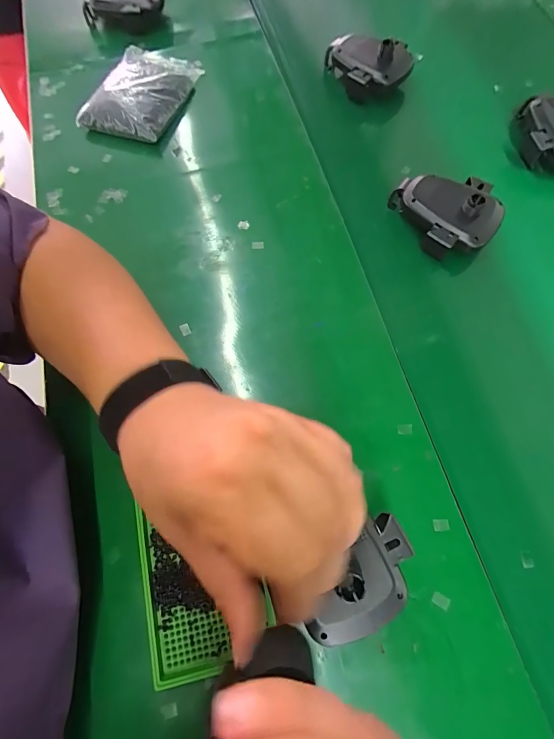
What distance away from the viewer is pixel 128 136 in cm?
42.6

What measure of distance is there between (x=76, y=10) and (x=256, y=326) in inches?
22.13

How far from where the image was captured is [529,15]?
1.982 ft

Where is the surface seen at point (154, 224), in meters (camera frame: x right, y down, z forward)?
(-0.140, -0.166, 0.394)

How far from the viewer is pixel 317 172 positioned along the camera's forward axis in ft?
1.354

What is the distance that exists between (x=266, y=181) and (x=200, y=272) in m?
0.140

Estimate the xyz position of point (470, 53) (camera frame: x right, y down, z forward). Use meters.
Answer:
(0.373, -0.608, 0.664)

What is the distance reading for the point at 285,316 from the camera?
0.361 m

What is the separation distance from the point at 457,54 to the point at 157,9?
56.0cm

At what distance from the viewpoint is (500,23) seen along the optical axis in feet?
2.070

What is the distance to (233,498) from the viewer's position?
0.135 metres

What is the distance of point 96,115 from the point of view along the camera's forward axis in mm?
422

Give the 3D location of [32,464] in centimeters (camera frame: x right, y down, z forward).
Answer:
(-16.9, 6.6, 23.9)

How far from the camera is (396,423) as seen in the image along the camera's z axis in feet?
1.035

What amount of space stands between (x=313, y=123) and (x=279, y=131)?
0.149m

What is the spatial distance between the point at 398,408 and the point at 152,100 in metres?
0.464

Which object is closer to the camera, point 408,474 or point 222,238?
point 408,474

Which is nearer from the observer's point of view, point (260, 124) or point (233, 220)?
point (233, 220)

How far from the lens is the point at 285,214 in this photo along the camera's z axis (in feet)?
1.296

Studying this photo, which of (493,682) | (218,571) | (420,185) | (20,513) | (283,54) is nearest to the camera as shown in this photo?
(218,571)

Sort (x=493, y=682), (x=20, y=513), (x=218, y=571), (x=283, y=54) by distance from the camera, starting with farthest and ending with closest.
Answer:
(x=283, y=54) → (x=493, y=682) → (x=20, y=513) → (x=218, y=571)

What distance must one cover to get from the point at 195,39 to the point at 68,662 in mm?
734

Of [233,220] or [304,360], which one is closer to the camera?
[304,360]
